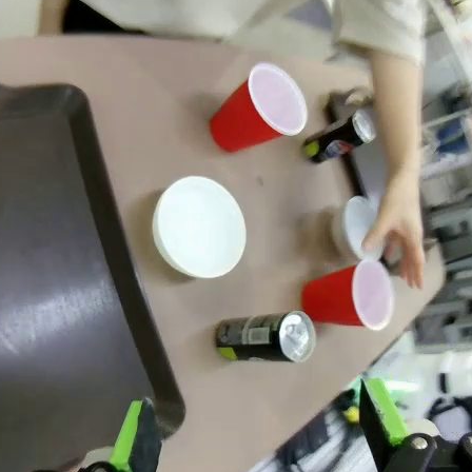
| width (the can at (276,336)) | 1.9 inches |
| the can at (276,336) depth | 15.1 inches |
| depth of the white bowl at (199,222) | 17.3 inches |
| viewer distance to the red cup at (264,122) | 17.6 inches |
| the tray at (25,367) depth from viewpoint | 12.3 inches |
